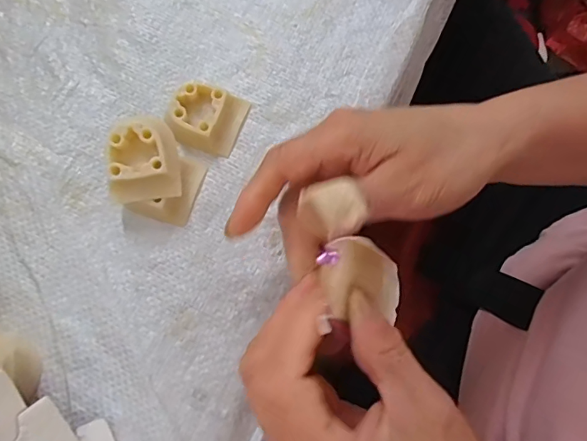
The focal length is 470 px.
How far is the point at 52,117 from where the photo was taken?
27.3cm

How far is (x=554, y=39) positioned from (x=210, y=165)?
1.101m

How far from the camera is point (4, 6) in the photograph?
29.2 cm

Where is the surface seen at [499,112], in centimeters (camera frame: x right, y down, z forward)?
(9.3, -4.9, 21.3)

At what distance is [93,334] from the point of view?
0.818 feet

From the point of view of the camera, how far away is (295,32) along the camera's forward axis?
29.3cm

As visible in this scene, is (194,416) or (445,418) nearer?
(445,418)

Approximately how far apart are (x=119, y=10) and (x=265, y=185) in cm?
17.8

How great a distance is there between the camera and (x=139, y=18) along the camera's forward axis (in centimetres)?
29.1

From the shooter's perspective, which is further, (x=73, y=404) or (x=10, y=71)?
(x=10, y=71)

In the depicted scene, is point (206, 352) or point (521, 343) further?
point (521, 343)

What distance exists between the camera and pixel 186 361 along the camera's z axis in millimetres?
248

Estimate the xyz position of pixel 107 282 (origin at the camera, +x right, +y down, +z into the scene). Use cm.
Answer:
(-10.2, 3.4, 25.6)

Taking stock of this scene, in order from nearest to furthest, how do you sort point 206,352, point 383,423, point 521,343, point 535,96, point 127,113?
point 383,423, point 535,96, point 206,352, point 127,113, point 521,343

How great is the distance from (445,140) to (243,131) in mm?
126

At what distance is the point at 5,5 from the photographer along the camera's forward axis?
0.958ft

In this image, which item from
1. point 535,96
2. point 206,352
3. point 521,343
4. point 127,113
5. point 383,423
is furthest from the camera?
point 521,343

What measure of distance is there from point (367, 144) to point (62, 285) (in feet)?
0.592

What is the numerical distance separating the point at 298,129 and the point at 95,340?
16.3 cm

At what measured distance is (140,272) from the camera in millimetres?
259

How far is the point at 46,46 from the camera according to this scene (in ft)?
0.938

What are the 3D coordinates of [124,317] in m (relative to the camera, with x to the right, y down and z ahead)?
(-0.091, 0.052, 0.251)

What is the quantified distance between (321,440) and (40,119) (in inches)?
9.34
